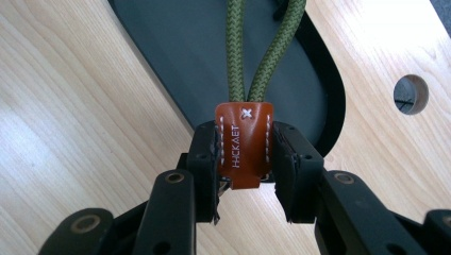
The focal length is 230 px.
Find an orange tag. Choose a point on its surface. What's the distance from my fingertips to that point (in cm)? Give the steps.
Where the fingertips would meet: pixel (243, 140), depth: about 11.2 cm
Orange tag: pixel (243, 119), depth: about 9.5 cm
Ahead = object depth - fingertip depth = 9.5 - 11.2 = -1.7 cm
Right of the fingertips: about -0.1 cm
Down from the fingertips: about -1.0 cm
Straight-line distance = sqrt(ahead^2 + right^2 + down^2) = sqrt((-1.7)^2 + (-0.1)^2 + (-1.0)^2) = 2.0 cm
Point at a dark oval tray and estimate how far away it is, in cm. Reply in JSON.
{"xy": [174, 28], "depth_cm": 23.4}
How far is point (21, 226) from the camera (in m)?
0.222
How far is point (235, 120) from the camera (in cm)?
9.5
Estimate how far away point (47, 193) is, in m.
0.224
